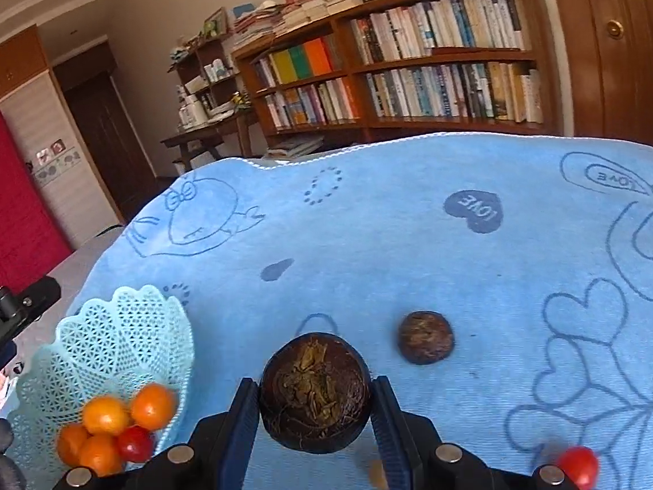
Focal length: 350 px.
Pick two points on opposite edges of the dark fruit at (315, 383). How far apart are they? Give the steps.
Physical size ≈ 4.1 cm
Opposite edges: (315, 332), (315, 453)
Size in pixels = 453 - 332 = 121 px
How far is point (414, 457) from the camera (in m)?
0.073
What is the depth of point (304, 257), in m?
0.363
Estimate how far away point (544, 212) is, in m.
0.295
